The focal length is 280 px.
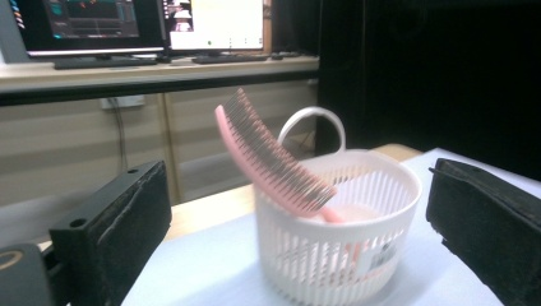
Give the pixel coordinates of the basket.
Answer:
(338, 223)

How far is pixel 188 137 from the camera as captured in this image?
1.461m

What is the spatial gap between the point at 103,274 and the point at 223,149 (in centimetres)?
157.0

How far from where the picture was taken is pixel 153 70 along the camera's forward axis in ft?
4.004

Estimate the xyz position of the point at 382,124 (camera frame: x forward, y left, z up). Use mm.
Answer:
(1564, -629, 164)

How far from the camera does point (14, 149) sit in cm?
105.7

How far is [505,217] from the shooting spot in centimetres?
6.6

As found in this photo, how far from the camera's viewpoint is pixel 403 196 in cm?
28.2

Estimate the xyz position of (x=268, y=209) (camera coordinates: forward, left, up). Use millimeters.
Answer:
(226, 2, -46)

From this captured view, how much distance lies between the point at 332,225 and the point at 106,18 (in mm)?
1608

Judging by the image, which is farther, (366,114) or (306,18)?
(306,18)

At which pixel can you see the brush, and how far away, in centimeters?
(274, 156), 20.2 centimeters

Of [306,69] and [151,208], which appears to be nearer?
[151,208]

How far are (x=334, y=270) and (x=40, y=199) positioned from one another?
5.151 feet

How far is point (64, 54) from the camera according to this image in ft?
4.369

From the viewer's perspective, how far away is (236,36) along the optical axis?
1.688 meters

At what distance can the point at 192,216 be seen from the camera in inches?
15.98

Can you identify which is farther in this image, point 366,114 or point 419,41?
point 366,114

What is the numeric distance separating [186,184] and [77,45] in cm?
87.6
